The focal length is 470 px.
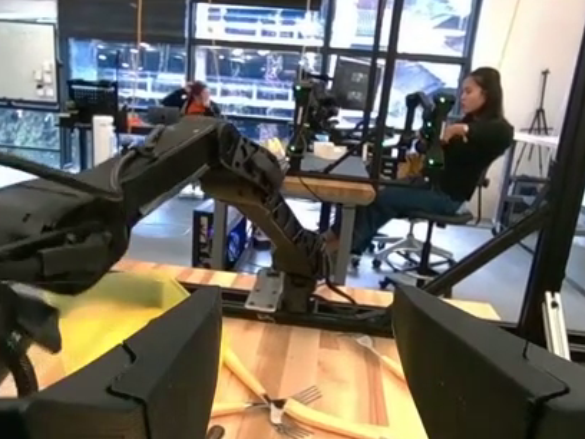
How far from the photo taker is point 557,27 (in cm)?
453.3

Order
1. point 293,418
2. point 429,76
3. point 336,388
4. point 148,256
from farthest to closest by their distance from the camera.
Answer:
point 429,76
point 148,256
point 336,388
point 293,418

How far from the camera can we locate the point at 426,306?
0.307 ft

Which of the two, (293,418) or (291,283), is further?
(291,283)

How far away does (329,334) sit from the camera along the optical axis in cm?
73.0

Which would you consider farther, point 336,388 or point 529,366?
point 336,388

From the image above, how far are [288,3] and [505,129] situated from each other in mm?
3018

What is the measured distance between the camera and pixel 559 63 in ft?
15.036

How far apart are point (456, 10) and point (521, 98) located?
1.091m

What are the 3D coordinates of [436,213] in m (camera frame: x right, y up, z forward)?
(0.780, 0.034, 2.588)

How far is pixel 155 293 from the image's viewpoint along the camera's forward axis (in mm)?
748

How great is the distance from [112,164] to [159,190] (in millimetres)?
38

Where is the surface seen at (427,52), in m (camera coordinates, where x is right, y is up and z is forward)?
(1.389, 1.726, 4.903)

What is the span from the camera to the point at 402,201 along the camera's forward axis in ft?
8.264

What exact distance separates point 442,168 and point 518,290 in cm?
135.9

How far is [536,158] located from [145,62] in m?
3.921

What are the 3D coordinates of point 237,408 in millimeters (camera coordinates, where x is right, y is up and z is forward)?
(-65, -218, 529)

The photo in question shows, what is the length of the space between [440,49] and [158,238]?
3.464 metres

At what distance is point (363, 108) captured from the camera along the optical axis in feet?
10.163

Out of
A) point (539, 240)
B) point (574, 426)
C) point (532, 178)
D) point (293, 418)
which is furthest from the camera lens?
point (532, 178)

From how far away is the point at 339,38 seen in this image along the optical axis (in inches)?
184.14

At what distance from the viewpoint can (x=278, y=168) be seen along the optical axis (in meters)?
0.500

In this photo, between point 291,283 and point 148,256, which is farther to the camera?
point 148,256
